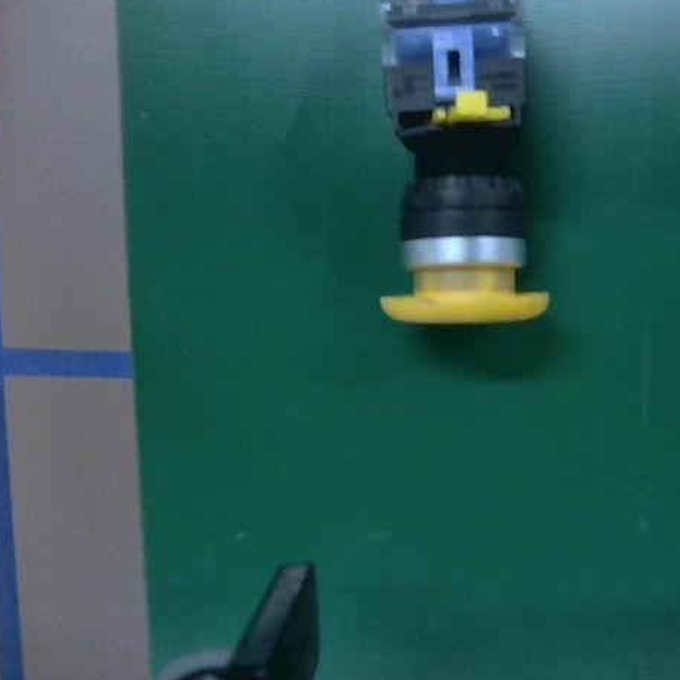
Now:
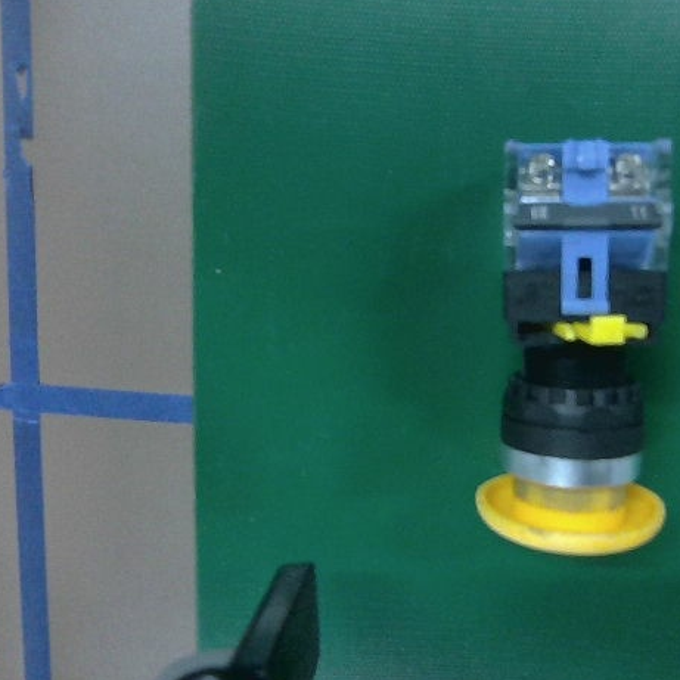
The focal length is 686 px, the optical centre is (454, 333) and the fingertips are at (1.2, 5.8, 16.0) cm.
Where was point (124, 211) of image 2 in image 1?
[75, 180]
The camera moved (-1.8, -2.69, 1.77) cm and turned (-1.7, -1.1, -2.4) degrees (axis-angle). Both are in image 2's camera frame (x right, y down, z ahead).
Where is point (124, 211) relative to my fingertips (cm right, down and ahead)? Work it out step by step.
Same point in image 1: (75, 180)
Lens distortion: small
Corrected for the turn = (75, 180) rotated by (1.7, 1.1, 2.4) degrees = (96, 145)
Shift in y = 145 - 211 = -66 px
Pixels from centre = 145 - 333 = -188 px
Depth = (focal length × move down - pixels from centre × move ahead) / shift = (686 × (-2.69) - (-188) × 1.77) / (-66) = (-1845.34 - (-332.76)) / (-66) = -1512.58 / (-66) = 22.9 cm
Right of the camera = (x - centre x) × depth / focal length = (124 - 454) × 22.9 / 686 = -11.0 cm
Down from the camera = (y - centre y) × depth / focal length = (211 - 333) × 22.9 / 686 = -4.1 cm
From the fingertips = (right, down, depth) - fingertips = (-11.0, -4.1, 22.9) - (1.2, 5.8, 16.0) = (-12.2, -9.9, 6.9) cm
Between the fingers? no
